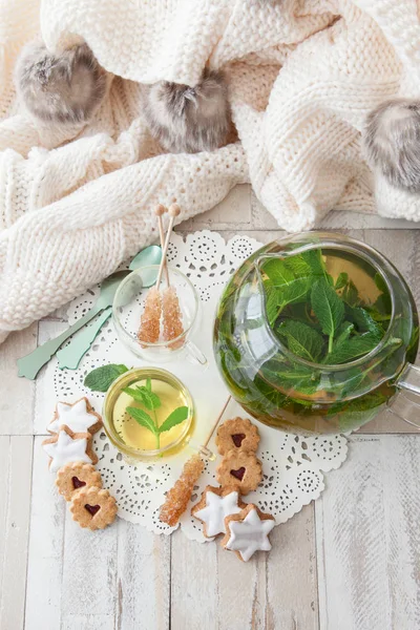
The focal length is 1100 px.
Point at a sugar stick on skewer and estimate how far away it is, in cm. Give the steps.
Position in the image: (154, 294)
Edges: (146, 342), (174, 204)
Size in the image = sqrt((174 - 146)^2 + (342 - 204)^2) = 141 px
Physical size: about 12.6 cm
Depth = focal length * physical size / size in the image = 1100 * 12.6 / 141 = 98.3 cm
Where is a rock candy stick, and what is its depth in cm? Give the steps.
Position in the image: (187, 481)
Edges: (166, 523), (230, 396)
Size in the image = sqrt((230 - 166)^2 + (523 - 396)^2) = 142 px
Physical size: about 12.6 cm
Depth = focal length * physical size / size in the image = 1100 * 12.6 / 142 = 97.6 cm
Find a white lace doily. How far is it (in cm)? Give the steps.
Position in the image: (208, 396)
Edges: (97, 291), (277, 522)
Size in the image = sqrt((277 - 97)^2 + (522 - 291)^2) = 293 px
Physical size: about 26.6 cm
Depth = focal length * physical size / size in the image = 1100 * 26.6 / 293 = 99.9 cm
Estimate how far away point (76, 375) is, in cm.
101.5
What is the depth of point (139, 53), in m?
1.02
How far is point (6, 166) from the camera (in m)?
1.03
